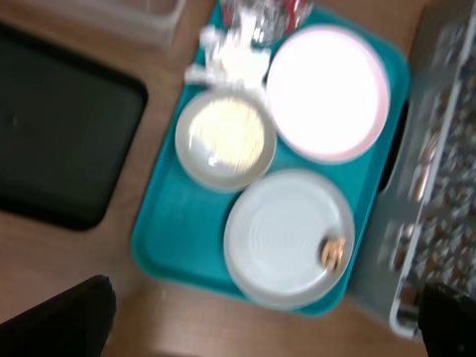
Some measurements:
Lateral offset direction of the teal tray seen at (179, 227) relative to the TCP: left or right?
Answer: That's left.
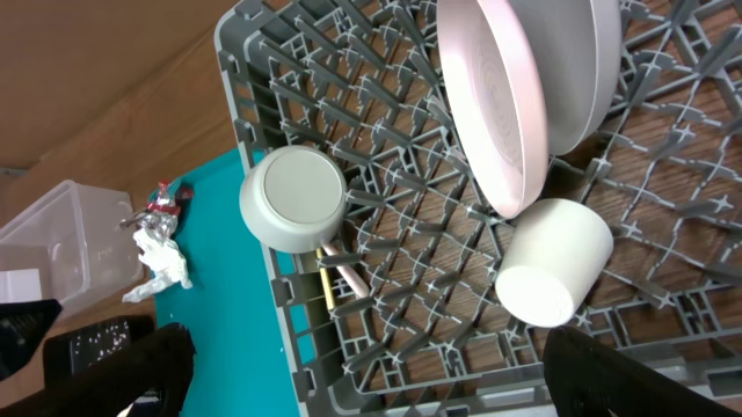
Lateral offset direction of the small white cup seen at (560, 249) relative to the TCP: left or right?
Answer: That's right.
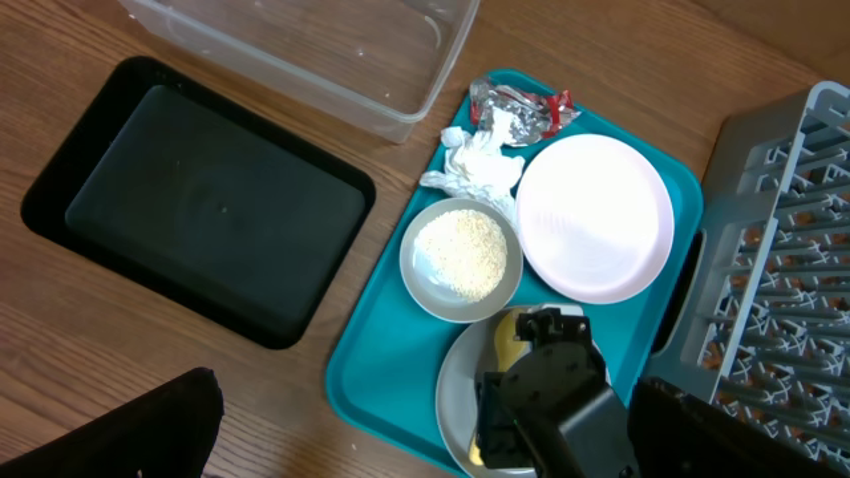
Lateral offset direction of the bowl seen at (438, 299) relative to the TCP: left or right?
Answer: That's right.
